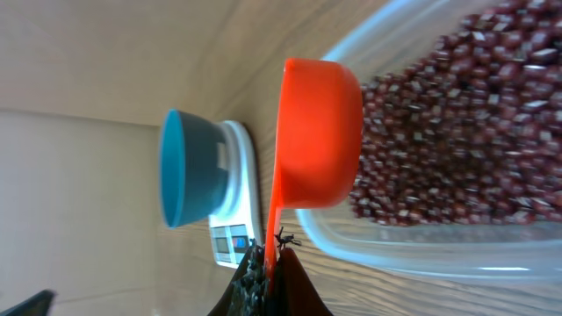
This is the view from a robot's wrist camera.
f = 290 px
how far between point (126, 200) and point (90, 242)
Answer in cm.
17.7 cm
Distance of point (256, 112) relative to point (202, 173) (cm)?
12.0 cm
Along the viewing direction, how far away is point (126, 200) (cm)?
105.1 cm
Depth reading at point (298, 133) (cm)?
9.5 cm
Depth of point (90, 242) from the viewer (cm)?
98.7 cm
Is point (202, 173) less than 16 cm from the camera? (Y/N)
N
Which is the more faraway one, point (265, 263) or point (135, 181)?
point (135, 181)
